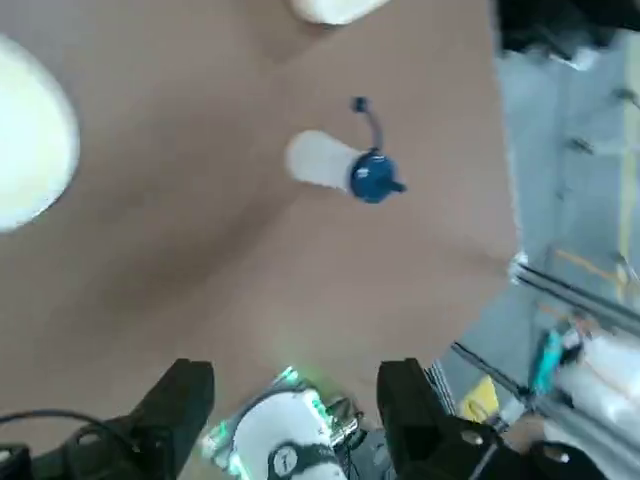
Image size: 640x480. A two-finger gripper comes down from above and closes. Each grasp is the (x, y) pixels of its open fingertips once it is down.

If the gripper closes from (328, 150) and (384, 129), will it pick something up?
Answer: No

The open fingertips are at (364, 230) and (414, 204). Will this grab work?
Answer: No

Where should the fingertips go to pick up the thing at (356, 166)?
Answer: [[345, 200], [397, 155]]

